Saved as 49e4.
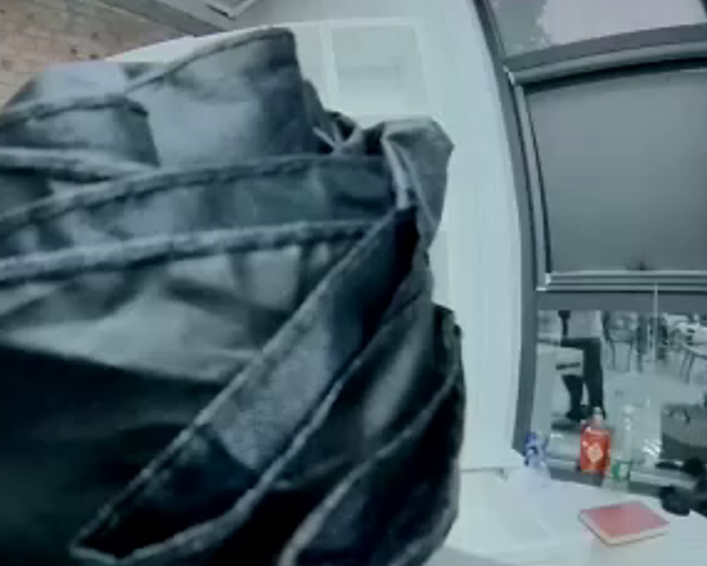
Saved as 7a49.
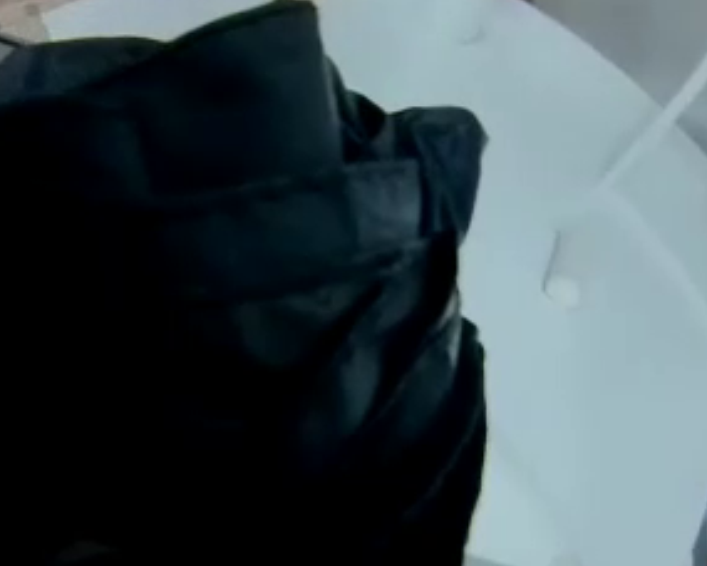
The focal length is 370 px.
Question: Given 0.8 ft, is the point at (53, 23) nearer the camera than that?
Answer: No

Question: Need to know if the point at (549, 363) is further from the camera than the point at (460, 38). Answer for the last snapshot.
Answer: No

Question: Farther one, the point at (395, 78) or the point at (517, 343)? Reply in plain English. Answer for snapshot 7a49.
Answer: Looking at the point at (395, 78) and the point at (517, 343), the one further back is the point at (395, 78).

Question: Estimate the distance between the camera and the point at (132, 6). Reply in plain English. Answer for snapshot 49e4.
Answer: Seen from the camera, the point at (132, 6) lies at a depth of 4.2 ft.

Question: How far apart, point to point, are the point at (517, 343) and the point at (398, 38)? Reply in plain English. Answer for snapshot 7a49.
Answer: A straight line from the point at (517, 343) to the point at (398, 38) would be 1.4 ft long.

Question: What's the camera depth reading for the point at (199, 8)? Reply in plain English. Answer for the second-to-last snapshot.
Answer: From the look of it, the point at (199, 8) is 5.0 ft from the camera.

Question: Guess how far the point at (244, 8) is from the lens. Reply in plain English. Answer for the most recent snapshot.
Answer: The distance from the camera to the point at (244, 8) comes out to 1.5 ft.

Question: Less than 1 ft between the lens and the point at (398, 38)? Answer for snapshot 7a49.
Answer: No

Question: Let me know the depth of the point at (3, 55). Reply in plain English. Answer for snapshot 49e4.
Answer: The depth of the point at (3, 55) is 2.8 ft.

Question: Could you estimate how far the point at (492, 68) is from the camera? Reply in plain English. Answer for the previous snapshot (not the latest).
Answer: The point at (492, 68) has a depth from the camera of 4.5 ft.

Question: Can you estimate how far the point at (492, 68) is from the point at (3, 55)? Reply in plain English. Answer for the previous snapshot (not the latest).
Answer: The distance separating the point at (3, 55) and the point at (492, 68) is roughly 5.6 ft.

